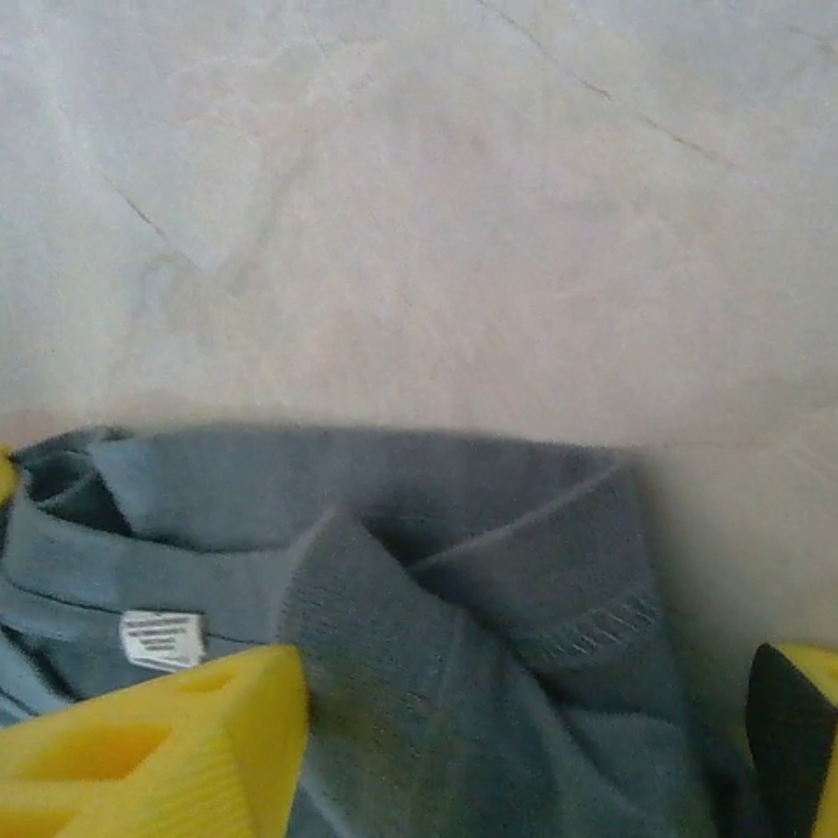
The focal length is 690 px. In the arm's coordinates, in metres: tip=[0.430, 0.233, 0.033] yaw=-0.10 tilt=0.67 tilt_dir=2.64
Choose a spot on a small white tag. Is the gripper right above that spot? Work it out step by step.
Small white tag: pixel (163, 641)
Where the gripper would land: (536, 673)
Error right in the image ≈ -0.117 m
Error up in the image ≈ -0.035 m (as if seen from straight overhead; perspective puts the point's pixel above the landing spot)
Image right, in the arm's axes = (cos(yaw), sin(yaw)) = (cos(-0.10), sin(-0.10)) = (0.995, -0.100)
Image up, in the arm's axes = (-sin(yaw), cos(yaw)) = (0.100, 0.995)
Move = error right · image right + error up · image up = -0.117 · (0.995, -0.100) + (-0.035) · (0.100, 0.995) = (-0.120, -0.023) m
New position = tip + move = (0.430, 0.233) + (-0.120, -0.023) = (0.310, 0.210) m
Distance to move = √((-0.120)² + (-0.023)²) = 0.122 m
Lined up (within 0.02 m)? 0.122 ≥ 0.02, so no
